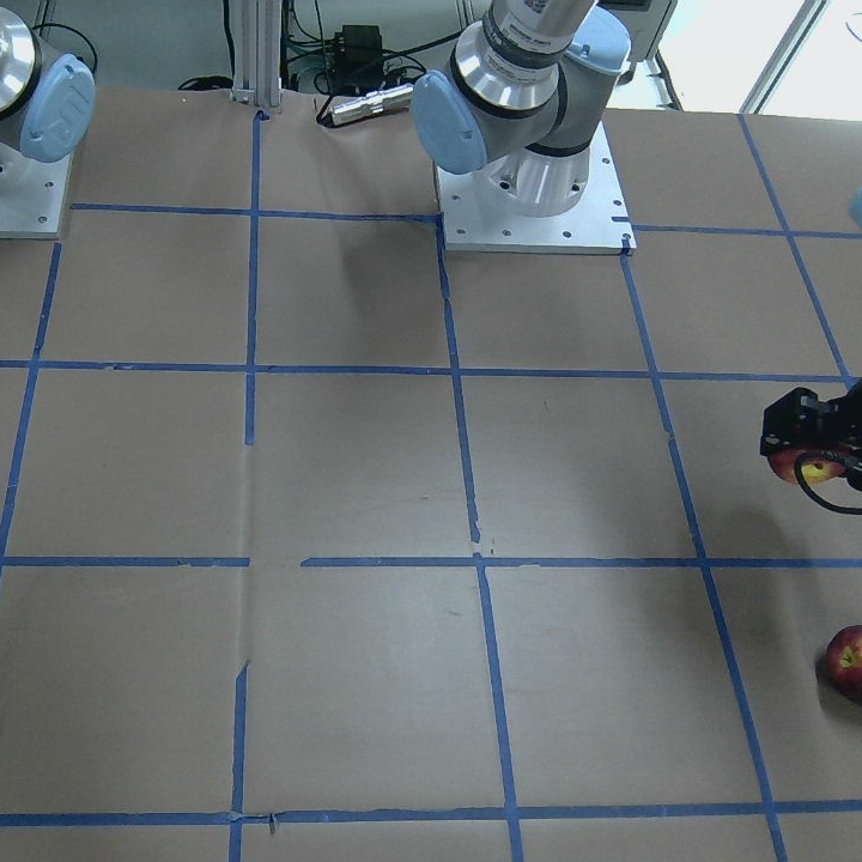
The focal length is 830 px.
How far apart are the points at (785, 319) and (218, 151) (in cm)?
77.0
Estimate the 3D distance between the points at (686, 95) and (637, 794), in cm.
205.9
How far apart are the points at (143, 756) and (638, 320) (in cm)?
76.1
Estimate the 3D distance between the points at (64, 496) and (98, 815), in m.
0.317
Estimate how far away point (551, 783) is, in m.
0.759
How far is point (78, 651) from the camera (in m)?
0.801
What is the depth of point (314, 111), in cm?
118.6
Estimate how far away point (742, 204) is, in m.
1.143
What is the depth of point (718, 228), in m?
1.117
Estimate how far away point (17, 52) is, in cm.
83.1
